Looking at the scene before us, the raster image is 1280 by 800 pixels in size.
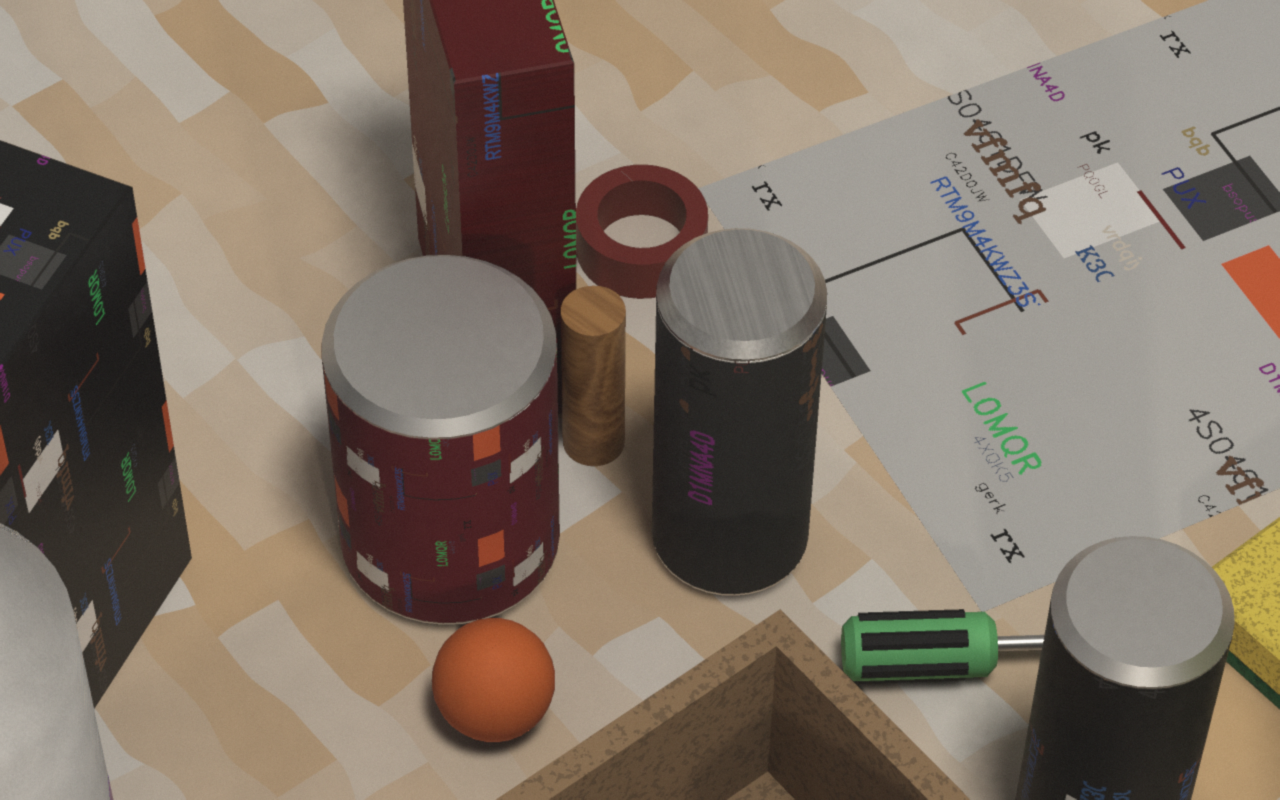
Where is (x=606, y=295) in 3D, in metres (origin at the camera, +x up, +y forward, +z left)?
(0.035, 1.154, 0.011)

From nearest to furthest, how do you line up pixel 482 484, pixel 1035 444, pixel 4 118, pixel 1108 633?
pixel 1108 633 → pixel 482 484 → pixel 1035 444 → pixel 4 118

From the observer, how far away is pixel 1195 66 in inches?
51.91

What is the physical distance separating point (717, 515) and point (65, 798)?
0.300 meters

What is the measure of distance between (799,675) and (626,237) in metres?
0.254

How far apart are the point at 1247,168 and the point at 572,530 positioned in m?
0.298

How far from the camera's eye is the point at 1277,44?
4.350 ft

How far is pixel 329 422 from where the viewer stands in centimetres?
111.2

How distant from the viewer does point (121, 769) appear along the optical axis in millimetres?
1122

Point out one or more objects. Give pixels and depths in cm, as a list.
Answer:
- can (736, 409): 108.2 cm
- box (495, 139): 109.5 cm

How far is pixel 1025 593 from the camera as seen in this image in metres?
1.168

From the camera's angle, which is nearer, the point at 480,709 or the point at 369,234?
the point at 480,709

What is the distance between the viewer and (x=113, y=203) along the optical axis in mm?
1020

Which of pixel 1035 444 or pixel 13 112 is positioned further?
pixel 13 112

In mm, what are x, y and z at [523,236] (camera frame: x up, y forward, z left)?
(53, 1134, 38)

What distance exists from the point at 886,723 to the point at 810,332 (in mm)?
122

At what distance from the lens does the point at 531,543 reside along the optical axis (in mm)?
1140

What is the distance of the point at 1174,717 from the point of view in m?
1.005
